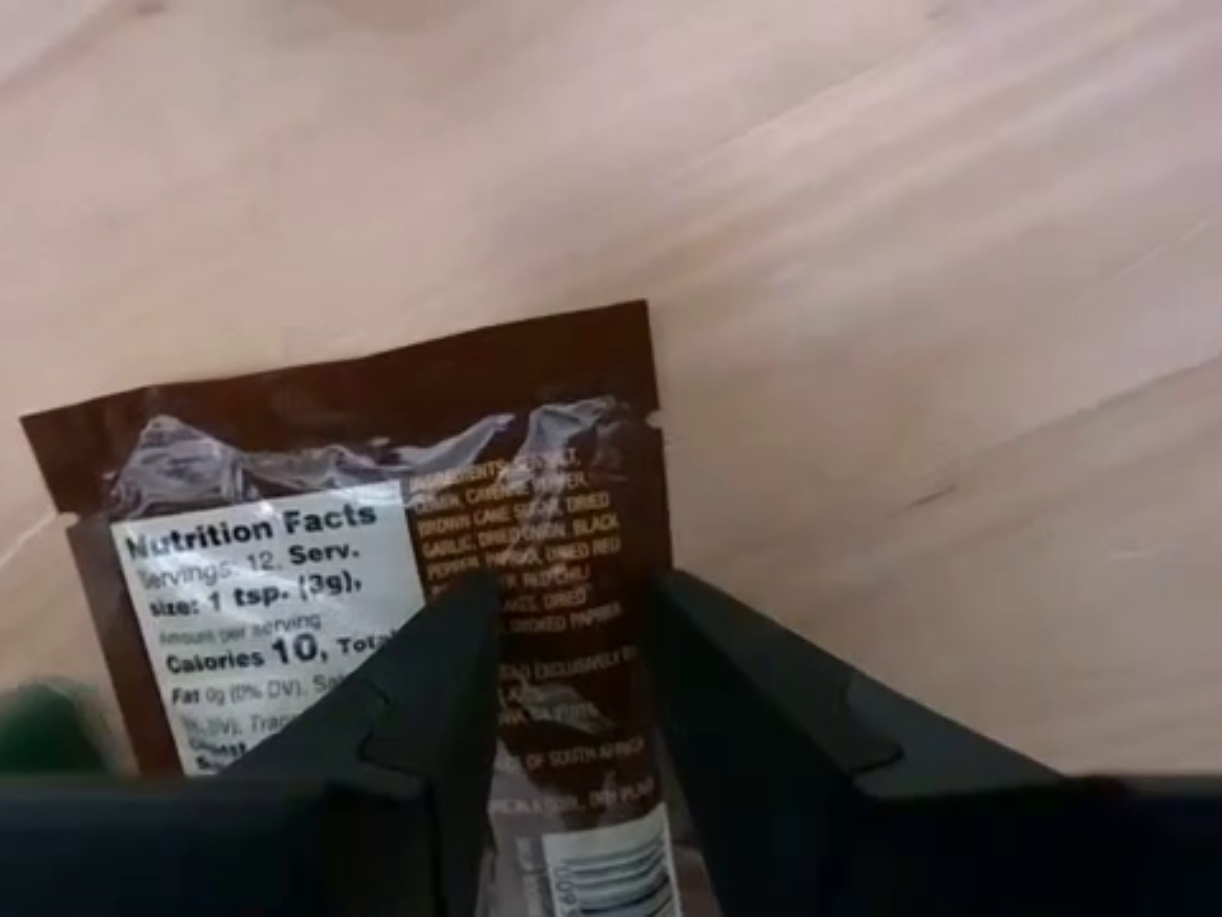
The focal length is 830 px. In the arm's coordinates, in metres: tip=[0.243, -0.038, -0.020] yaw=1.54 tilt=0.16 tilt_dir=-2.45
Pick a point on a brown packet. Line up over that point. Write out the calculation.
Brown packet: at (360, 520)
Spot straight below the gripper: (568, 610)
Offset right in the picture ≈ -0.025 m
Offset up in the picture ≈ 0.013 m
Picture right, in the arm's axes = (cos(yaw), sin(yaw)) = (cos(1.54), sin(1.54)) = (0.031, 1.000)
Picture up, in the arm's axes = (-sin(yaw), cos(yaw)) = (-1.000, 0.031)
Move = offset right × picture right + offset up × picture up = -0.025 × (0.031, 1.000) + 0.013 × (-1.000, 0.031) = (-0.014, -0.025) m
Goal = tip + move = (0.243, -0.038) + (-0.014, -0.025) = (0.229, -0.063) m
Distance to move = √((-0.014)² + (-0.025)²) = 0.029 m
Lined up already (within 0.02 m)? 0.029 ≥ 0.02, so no
